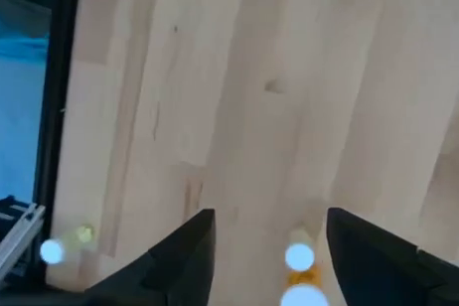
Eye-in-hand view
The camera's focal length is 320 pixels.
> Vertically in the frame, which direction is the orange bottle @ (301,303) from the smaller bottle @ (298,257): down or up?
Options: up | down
down
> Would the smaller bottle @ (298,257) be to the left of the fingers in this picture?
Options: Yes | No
No
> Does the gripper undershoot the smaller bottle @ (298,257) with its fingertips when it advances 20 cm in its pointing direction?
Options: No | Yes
No
